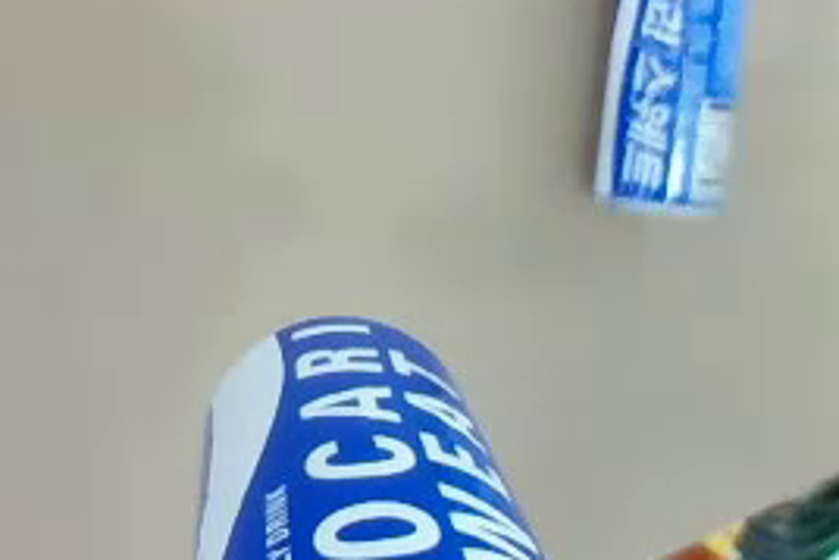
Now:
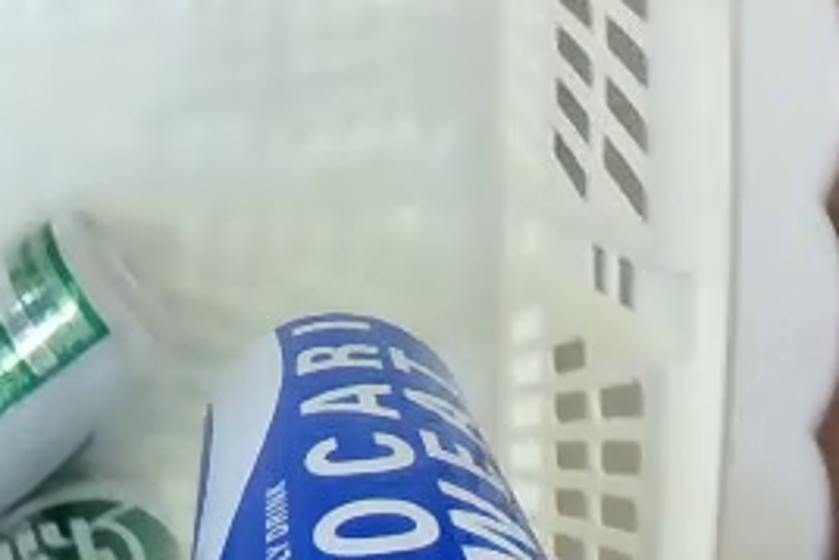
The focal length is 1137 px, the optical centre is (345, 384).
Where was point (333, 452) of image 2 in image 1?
moved
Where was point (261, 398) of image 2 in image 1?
moved
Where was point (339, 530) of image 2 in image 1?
moved
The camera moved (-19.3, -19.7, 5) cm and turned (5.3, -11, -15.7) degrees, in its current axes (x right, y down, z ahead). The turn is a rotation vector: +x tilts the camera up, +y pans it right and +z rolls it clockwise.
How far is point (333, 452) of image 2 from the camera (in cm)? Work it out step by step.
Same point in image 1: it moved, so can't triangulate
Depth: about 15.2 cm
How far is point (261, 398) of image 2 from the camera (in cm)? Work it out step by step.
Same point in image 1: it moved, so can't triangulate
Depth: about 18.0 cm
